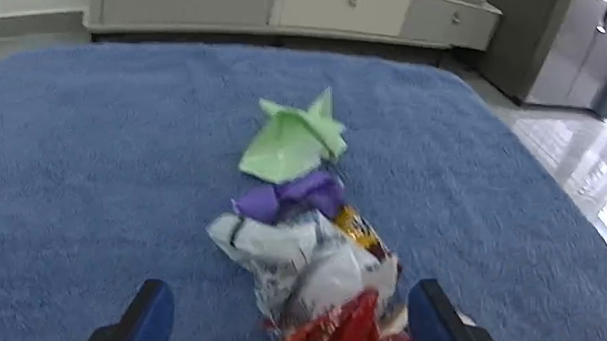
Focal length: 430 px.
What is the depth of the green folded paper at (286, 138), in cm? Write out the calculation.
Real size ≈ 7.6 cm
Opposite edges: (247, 145), (343, 129)
Size in the image = √((343 − 247)² + (145 − 129)²) = 97 px
Depth = focal length × real size / size in the image = 430 × 7.6 / 97 = 33.7 cm
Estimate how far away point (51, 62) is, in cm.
37.9
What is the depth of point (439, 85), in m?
0.52
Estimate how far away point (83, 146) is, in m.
0.30
